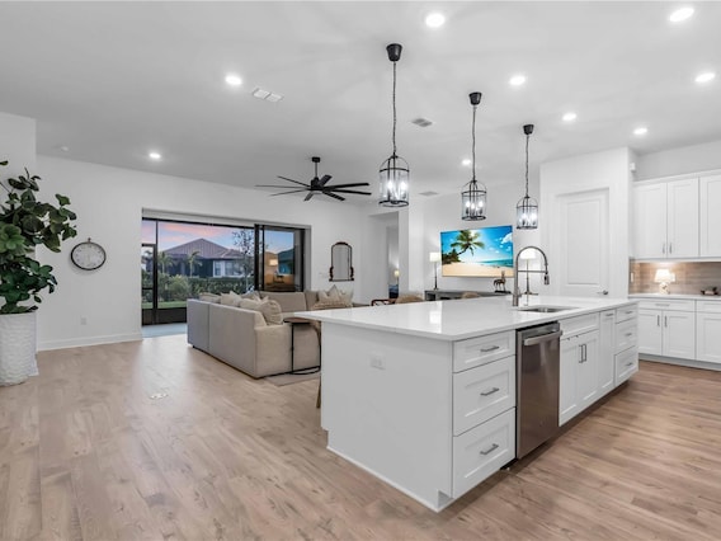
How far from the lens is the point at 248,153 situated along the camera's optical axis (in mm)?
5543

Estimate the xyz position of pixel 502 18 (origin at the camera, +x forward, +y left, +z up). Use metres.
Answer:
(2.51, -0.91, 1.62)

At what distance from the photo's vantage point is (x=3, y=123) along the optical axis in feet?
14.0

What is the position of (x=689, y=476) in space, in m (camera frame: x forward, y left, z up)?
(2.17, -1.88, -1.17)

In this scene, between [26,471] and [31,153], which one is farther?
[31,153]

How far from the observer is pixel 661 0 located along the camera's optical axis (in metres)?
2.30

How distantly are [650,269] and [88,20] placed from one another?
21.8ft

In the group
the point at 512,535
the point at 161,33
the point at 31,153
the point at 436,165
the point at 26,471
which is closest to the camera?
the point at 512,535

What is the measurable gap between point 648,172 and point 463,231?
324cm

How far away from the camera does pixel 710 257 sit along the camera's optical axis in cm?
459

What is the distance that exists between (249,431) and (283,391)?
95 cm

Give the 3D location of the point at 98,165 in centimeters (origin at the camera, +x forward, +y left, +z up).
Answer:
(626, 405, 162)

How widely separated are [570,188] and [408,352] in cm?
471

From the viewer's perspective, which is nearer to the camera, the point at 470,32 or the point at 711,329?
the point at 470,32

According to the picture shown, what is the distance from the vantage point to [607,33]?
2.64 metres

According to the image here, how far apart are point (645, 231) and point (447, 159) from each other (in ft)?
9.30

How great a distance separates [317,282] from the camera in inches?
353

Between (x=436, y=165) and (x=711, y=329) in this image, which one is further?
(x=436, y=165)

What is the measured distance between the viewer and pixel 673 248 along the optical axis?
4.88 meters

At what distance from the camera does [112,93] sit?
372 centimetres

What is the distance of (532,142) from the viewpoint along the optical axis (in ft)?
16.2

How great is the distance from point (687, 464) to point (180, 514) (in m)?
2.86

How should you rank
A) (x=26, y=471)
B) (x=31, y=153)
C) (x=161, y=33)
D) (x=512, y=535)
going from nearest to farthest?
(x=512, y=535), (x=26, y=471), (x=161, y=33), (x=31, y=153)
